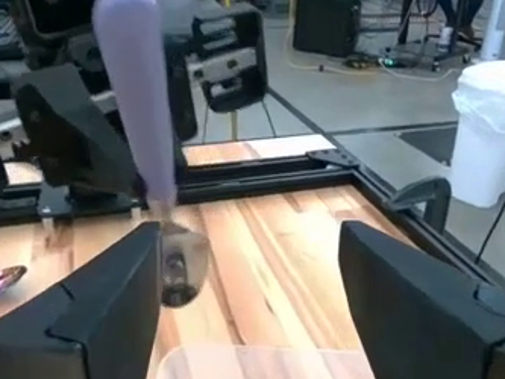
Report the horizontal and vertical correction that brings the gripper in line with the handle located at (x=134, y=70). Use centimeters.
left by 3.4cm, up by 2.8cm
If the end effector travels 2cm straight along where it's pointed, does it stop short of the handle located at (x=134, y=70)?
yes
